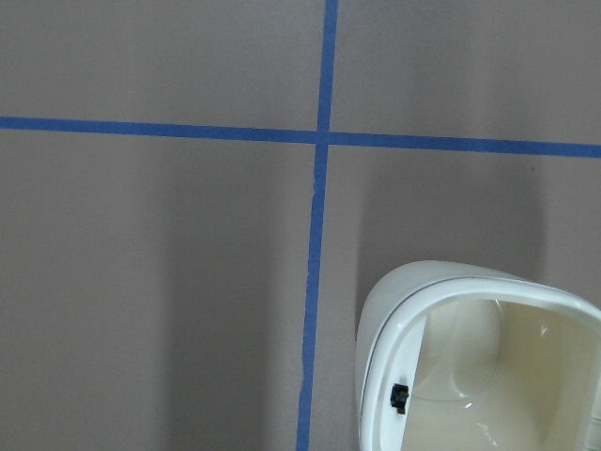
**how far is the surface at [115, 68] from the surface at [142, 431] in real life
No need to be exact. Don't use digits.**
Thirty-one centimetres

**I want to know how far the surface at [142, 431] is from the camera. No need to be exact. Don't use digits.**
Thirty-seven centimetres

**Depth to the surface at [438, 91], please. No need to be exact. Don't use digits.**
Thirty-four centimetres

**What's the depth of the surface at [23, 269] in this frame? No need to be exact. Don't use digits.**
Thirty-seven centimetres

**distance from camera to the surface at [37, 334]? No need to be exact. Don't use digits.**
Thirty-seven centimetres

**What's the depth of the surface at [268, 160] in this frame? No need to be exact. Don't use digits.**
Thirty-five centimetres

